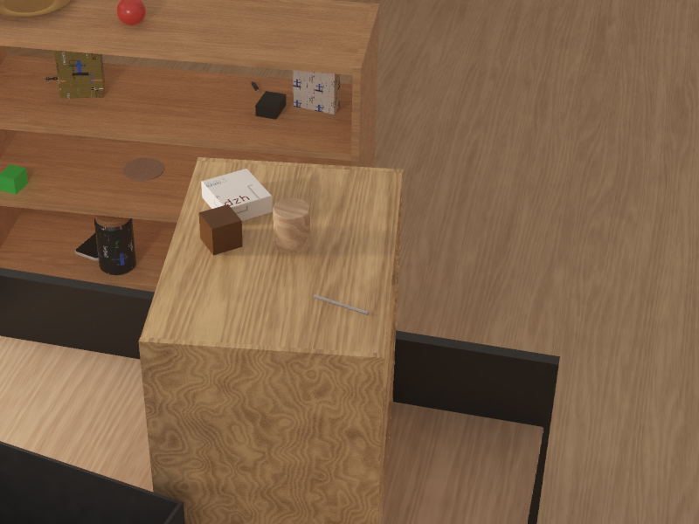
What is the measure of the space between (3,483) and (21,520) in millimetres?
66

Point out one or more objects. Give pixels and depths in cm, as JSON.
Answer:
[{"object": "cube", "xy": [220, 230], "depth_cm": 178.3}, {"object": "box", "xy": [238, 194], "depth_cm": 186.5}]

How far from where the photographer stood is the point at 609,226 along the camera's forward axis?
425.9cm

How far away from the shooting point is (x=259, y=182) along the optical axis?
6.196 feet

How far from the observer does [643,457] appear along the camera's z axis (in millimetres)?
3462

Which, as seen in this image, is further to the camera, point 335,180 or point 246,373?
point 335,180

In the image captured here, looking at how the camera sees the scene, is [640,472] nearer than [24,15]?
No

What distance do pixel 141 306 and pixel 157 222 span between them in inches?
49.94

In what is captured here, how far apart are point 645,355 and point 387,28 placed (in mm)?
2006

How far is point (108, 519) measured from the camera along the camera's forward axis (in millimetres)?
1833

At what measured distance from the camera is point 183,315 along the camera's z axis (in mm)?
1700

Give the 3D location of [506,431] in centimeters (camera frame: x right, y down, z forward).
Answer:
(24.6, 26.6, 218.6)

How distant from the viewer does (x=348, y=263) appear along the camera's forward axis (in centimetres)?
179.1

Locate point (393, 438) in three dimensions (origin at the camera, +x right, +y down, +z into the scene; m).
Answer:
(0.069, 0.275, 2.170)

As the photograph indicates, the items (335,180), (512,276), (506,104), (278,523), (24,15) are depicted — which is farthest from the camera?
(506,104)

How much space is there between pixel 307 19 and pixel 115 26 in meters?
0.413

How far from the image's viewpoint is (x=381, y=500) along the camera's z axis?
6.736 ft

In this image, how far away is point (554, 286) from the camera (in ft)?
13.176
